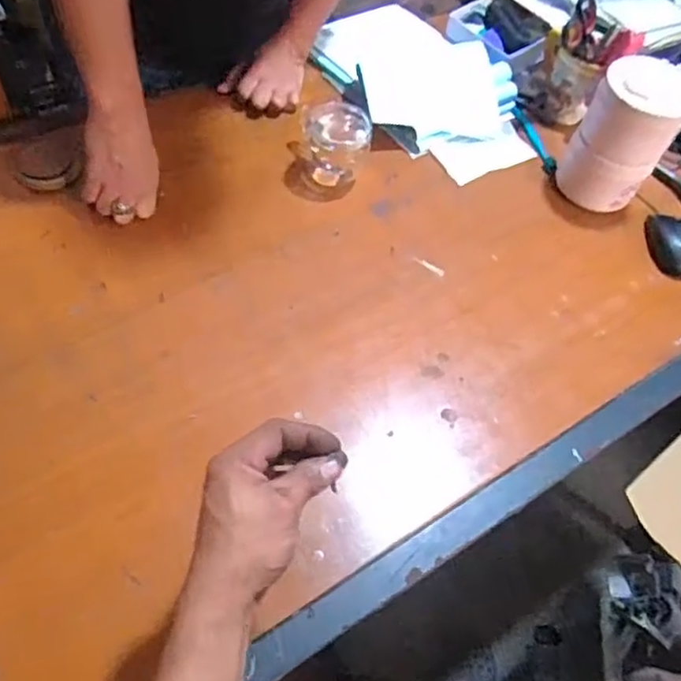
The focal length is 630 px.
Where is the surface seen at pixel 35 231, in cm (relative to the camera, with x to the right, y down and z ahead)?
(-39.3, -14.0, 80.0)

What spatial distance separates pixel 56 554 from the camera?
579 millimetres

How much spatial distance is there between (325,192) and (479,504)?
0.482m

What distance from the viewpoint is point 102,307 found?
29.52 inches

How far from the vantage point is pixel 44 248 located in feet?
2.587

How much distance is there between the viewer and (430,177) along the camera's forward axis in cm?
94.2

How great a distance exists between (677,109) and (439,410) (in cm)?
51.0

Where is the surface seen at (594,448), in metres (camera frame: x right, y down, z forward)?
(0.284, 0.121, 0.710)

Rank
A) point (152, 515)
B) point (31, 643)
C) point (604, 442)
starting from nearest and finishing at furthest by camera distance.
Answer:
point (31, 643) → point (152, 515) → point (604, 442)

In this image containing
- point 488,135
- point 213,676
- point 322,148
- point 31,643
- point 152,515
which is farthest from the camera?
point 488,135

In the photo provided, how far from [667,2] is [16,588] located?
1341 millimetres

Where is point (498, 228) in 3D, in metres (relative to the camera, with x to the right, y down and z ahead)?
(0.225, -0.159, 0.908)

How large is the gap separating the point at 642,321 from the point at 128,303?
637mm

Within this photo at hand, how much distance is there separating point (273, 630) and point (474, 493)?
0.804 feet

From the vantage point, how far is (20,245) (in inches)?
30.98

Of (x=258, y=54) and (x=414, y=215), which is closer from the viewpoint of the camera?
(x=414, y=215)

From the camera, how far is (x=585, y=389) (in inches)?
29.26

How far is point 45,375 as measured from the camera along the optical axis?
0.687m

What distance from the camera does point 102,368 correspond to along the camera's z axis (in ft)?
2.296

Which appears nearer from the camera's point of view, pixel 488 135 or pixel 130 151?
pixel 130 151

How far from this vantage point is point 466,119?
1021 mm

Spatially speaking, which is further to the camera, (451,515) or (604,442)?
(604,442)

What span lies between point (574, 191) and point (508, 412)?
399mm
